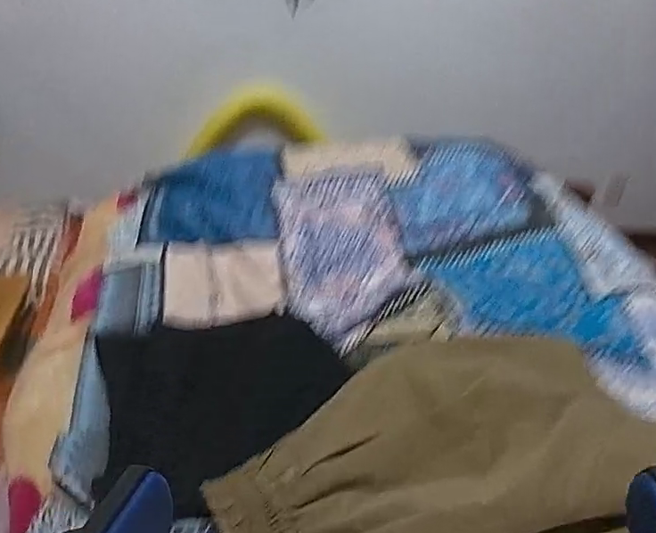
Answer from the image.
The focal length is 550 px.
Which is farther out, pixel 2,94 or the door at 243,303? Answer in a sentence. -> I'd need a view that shows the door, and this one doesn't.
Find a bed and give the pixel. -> 575,275
